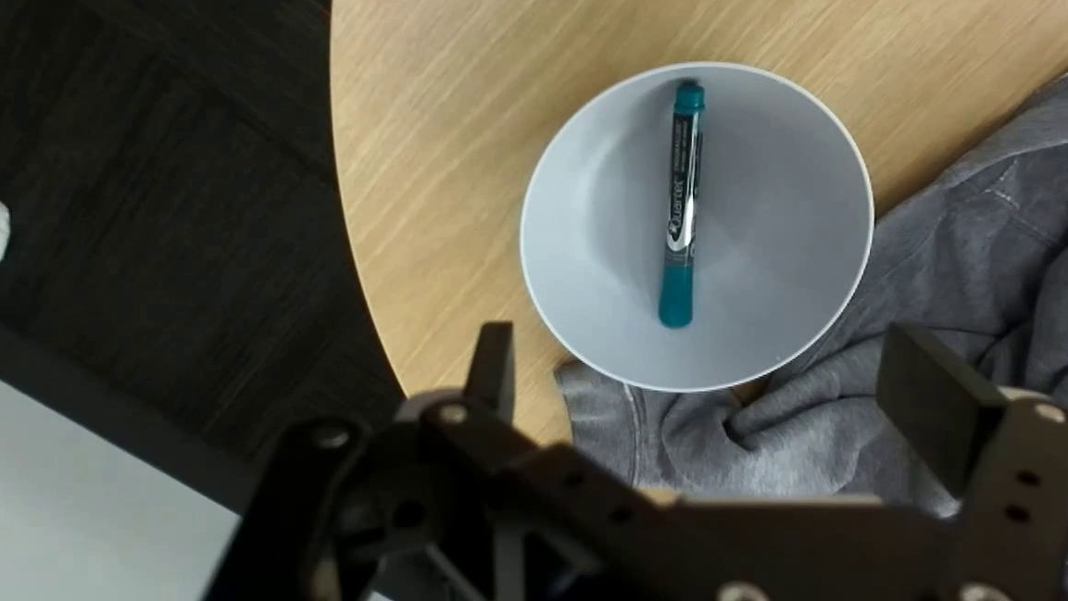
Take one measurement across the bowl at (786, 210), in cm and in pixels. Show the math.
Physical size ≈ 16.9 cm
Edge pixels: (521, 226), (872, 226)
Size in the image = 872 - 521 = 351 px
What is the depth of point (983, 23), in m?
0.35
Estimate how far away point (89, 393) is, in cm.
123.7
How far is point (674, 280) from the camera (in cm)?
38.4
